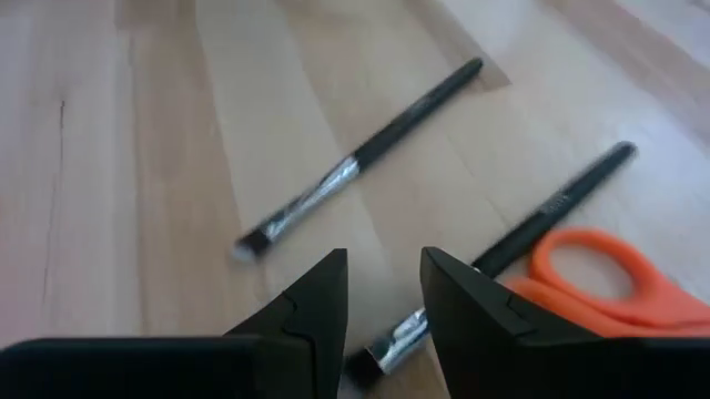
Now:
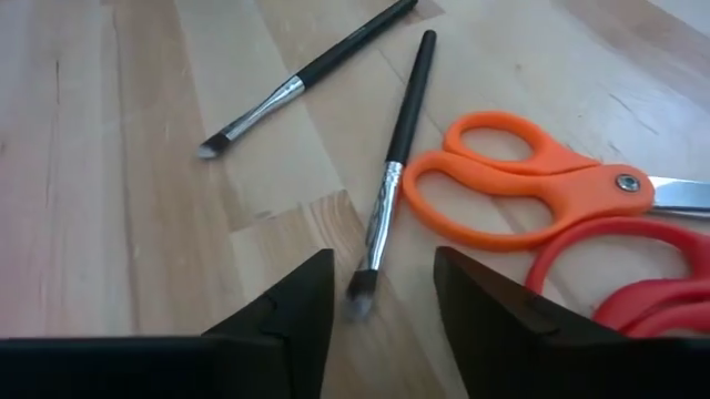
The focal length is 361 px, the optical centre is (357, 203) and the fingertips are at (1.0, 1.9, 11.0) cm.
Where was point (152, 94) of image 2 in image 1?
[175, 162]
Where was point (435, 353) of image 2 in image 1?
out of view
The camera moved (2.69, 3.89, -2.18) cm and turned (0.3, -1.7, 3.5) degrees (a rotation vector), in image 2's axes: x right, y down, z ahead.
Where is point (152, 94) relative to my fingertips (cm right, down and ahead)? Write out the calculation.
In image 1: (175, 162)
Lens distortion: small
Corrected for the turn = (175, 162) rotated by (-0.3, 1.7, -3.5) degrees = (186, 175)
Shift in y = 175 - 94 = 81 px
Pixels from centre = 175 - 203 = -28 px
Depth = (focal length * move down - pixels from centre * move ahead) / shift = (361 * 3.89 - (-28) * (-2.18)) / 81 = (1404.29 - 61.04) / 81 = 1343.25 / 81 = 16.6 cm
Right of the camera = (x - centre x) * depth / focal length = (152 - 357) * 16.6 / 361 = -9.4 cm
Down from the camera = (y - centre y) * depth / focal length = (94 - 203) * 16.6 / 361 = -5.0 cm
Offset = (right, down, depth) - fingertips = (-9.4, -5.0, 16.6) - (1.0, 1.9, 11.0) = (-10.4, -6.9, 5.6) cm
Between the fingers? no
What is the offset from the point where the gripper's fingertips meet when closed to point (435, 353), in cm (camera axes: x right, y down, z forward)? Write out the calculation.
In image 1: out of view, so can't triangulate
Estimated depth ≈ 9.7 cm
Right of the camera = (x - centre x) * depth / focal length = (435 - 357) * 9.7 / 361 = 2.1 cm
Down from the camera = (y - centre y) * depth / focal length = (353 - 203) * 9.7 / 361 = 4.0 cm
Offset = (right, down, depth) - fingertips = (2.1, 4.0, 9.7) - (1.0, 1.9, 11.0) = (1.1, 2.1, -1.3) cm
Between the fingers? maybe
